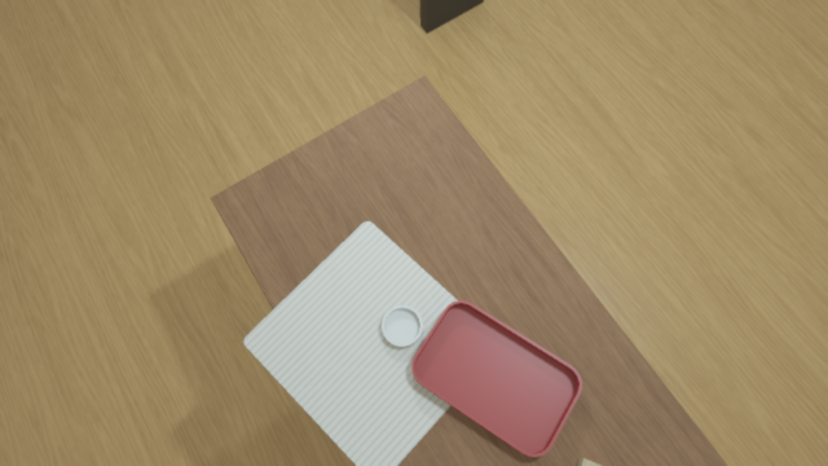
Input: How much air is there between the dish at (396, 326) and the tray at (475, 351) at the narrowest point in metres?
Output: 0.013 m
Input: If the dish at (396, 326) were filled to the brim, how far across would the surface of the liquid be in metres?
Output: 0.066 m
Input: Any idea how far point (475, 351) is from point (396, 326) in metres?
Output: 0.152 m
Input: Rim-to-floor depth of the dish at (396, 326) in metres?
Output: 0.013 m
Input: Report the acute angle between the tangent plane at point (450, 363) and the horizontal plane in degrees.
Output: 0 degrees
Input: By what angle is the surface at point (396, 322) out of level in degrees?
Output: 1 degree
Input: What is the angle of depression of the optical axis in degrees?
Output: 71 degrees
